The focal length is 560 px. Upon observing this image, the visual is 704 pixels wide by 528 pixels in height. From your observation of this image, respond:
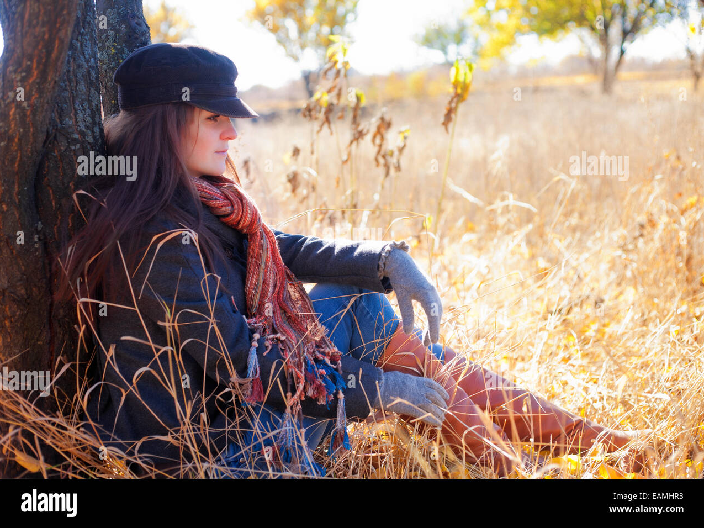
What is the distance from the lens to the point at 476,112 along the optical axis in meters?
8.94

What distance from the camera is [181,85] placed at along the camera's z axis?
141 centimetres

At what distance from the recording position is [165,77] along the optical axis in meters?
1.41

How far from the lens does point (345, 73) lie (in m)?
2.62

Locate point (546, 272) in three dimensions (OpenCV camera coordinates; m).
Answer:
(0.70, 0.03, 2.02)

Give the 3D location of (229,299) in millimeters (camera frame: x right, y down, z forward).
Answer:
(-315, 90, 1445)

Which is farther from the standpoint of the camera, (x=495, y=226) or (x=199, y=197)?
(x=495, y=226)

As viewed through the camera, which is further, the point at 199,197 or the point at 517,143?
the point at 517,143

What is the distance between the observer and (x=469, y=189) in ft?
15.9

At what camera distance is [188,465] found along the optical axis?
4.47 feet

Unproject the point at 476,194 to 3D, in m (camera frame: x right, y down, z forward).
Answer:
(1.05, -0.59, 4.76)

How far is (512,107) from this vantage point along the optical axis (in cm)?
908

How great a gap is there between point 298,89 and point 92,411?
85.1 feet

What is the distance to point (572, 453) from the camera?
1.74 metres

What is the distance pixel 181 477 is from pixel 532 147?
4690mm

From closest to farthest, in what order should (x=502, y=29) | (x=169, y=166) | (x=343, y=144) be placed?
(x=169, y=166), (x=343, y=144), (x=502, y=29)

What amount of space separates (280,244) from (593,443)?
114cm

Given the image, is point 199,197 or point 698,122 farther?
point 698,122

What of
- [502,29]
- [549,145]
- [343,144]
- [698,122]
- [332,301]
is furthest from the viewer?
[502,29]

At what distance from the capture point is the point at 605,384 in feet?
6.73

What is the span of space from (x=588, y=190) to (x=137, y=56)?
3470 mm

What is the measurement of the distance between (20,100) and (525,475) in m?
1.59

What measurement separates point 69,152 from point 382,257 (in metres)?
0.88
